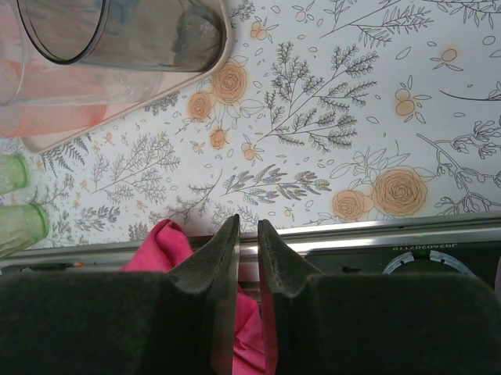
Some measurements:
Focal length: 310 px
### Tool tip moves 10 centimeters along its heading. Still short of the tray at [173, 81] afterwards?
yes

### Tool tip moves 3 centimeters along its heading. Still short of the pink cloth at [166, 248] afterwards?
yes

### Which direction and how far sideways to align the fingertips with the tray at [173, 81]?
left: 8.1 centimeters

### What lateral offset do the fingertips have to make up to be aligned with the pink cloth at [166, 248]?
left: 8.7 centimeters

